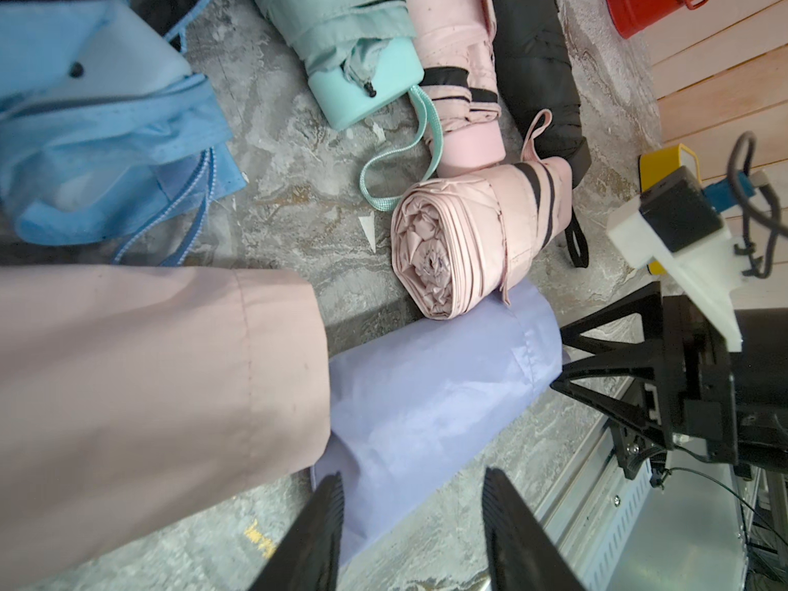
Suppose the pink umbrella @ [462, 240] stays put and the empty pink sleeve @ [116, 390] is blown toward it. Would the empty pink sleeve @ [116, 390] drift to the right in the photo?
Yes
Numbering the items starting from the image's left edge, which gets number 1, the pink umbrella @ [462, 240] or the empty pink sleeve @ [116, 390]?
The empty pink sleeve
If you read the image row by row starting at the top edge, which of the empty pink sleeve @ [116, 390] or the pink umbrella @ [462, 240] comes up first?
The pink umbrella
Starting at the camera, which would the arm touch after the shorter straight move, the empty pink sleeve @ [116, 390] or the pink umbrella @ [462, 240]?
The empty pink sleeve
